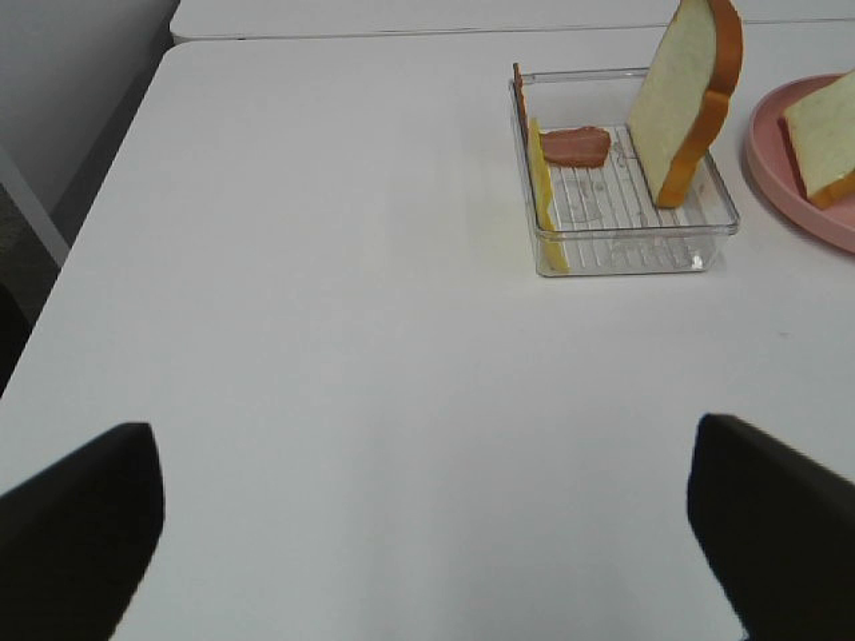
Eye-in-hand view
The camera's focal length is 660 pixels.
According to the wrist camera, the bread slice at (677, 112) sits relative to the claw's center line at 0.023 metres up.
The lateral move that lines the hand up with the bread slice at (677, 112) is 0.187 metres right.
